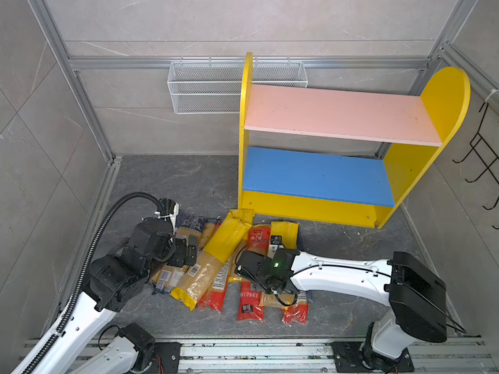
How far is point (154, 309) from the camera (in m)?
0.834
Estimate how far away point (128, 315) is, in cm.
82.3
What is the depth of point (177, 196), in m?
1.099
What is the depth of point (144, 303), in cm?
84.4
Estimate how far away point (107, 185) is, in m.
1.158
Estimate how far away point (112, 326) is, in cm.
75.9
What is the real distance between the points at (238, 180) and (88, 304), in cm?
56.1
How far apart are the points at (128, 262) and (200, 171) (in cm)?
69.8
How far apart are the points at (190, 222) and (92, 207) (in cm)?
44.7
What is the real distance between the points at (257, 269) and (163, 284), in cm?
35.5
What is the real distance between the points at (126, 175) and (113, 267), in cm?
74.9
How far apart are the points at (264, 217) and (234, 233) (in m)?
0.169
